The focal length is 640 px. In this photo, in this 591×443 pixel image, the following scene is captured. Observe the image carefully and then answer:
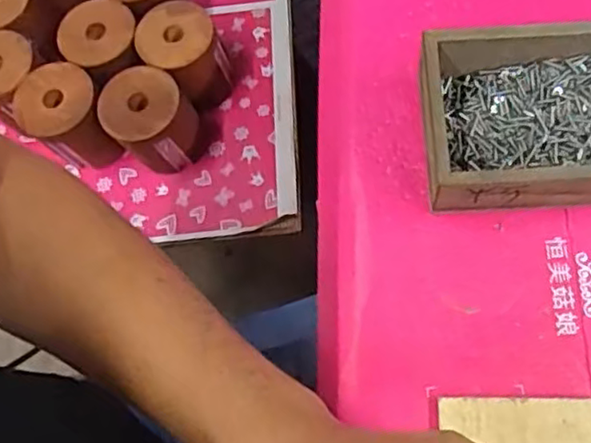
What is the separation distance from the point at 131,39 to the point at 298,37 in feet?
1.37

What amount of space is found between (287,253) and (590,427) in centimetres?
76.7

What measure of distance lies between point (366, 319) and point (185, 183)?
0.37 metres

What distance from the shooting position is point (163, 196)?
2.339 ft

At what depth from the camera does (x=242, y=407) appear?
285 mm

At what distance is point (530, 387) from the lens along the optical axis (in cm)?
36.9

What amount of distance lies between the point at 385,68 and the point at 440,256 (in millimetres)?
138

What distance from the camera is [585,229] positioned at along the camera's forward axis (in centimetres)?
39.2

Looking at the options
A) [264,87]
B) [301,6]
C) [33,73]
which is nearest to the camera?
[33,73]

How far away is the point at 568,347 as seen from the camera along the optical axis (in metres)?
0.38

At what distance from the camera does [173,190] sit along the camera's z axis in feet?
2.34

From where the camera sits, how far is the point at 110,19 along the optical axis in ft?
2.22

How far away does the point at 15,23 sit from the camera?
71.9 centimetres

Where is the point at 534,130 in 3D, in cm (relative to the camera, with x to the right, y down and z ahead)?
(14.6, -5.5, 37.3)

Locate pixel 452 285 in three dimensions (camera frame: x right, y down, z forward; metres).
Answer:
(0.097, 0.039, 0.394)

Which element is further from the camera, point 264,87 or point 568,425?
point 264,87

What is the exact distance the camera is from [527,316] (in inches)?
15.11

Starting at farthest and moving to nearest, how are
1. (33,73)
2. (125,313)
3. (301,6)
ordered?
(301,6), (33,73), (125,313)

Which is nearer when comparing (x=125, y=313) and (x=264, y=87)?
(x=125, y=313)

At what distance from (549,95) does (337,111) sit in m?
0.14

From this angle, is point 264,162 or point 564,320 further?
point 264,162

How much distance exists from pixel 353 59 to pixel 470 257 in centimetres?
16.4

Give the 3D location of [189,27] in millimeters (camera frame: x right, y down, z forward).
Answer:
(-109, -201, 653)
